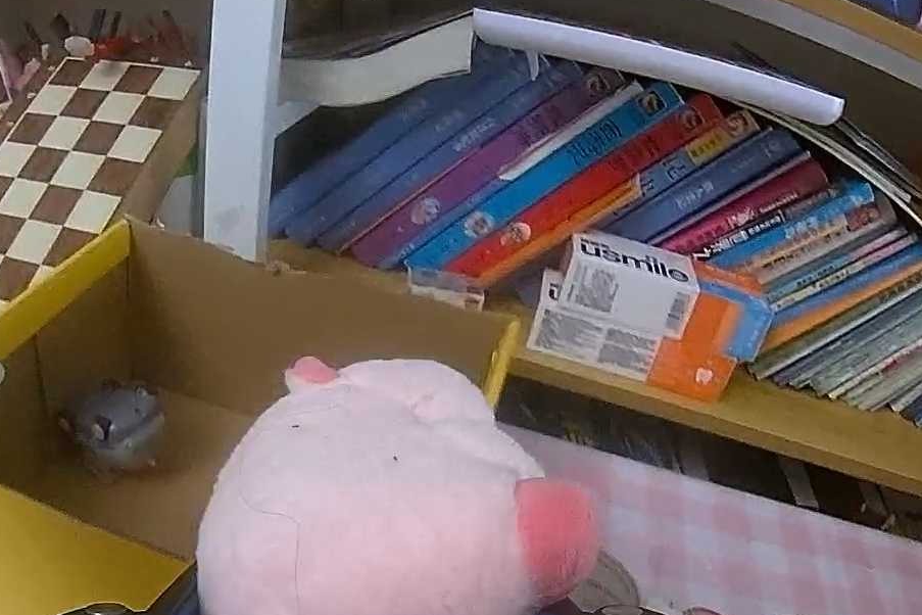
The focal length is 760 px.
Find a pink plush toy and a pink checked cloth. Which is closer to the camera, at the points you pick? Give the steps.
Pink plush toy: pixel (382, 547), depth ~ 10.7 cm
Pink checked cloth: pixel (705, 552), depth ~ 43.9 cm
Compare the depths: 10.7 < 43.9
Closer to the camera: pink plush toy
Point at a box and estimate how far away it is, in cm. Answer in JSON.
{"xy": [18, 537], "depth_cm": 26.9}
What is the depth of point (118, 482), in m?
0.42
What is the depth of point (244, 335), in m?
0.45
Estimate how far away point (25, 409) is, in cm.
38.0
